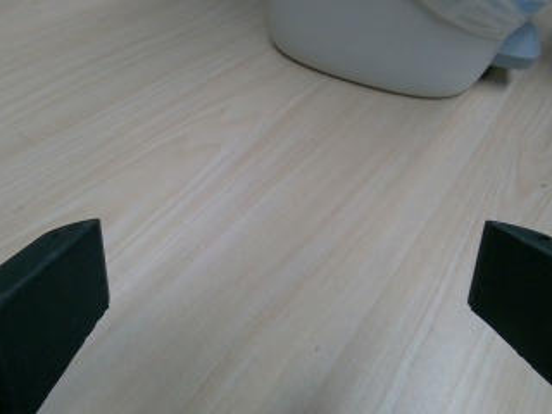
Prompt: Compared with the surface at [528, 288], is the surface at [49, 154] closer to the camera?
Options: No | Yes
Response: No

Prompt: Compared with the surface at [221, 111], is the surface at [373, 302] closer to the camera?
Options: Yes | No
Response: Yes

Prompt: Compared with the surface at [439, 263], is the surface at [347, 33] closer to the camera?
Options: Yes | No
Response: No

Prompt: What's the z-distance of the surface at [26, 56] from the camera?
Options: 11.8 cm | 27.9 cm | 18.2 cm
Response: 27.9 cm

